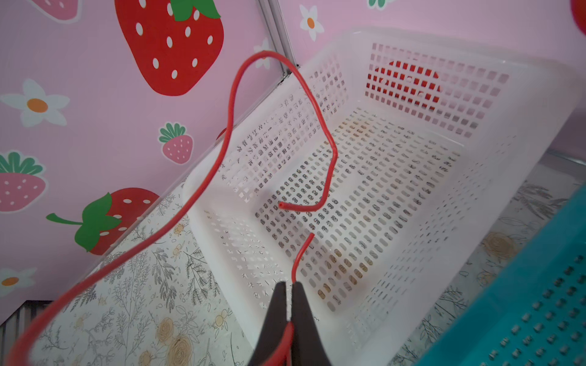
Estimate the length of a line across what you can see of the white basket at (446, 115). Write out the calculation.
Actual size ≈ 26.3 cm
Edge pixels: (263, 102), (472, 251)
Size in the image = √((472 - 263)² + (251 - 102)²) = 257 px
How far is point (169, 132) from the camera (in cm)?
42.9
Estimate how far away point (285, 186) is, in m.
0.34
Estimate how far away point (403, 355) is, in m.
0.20
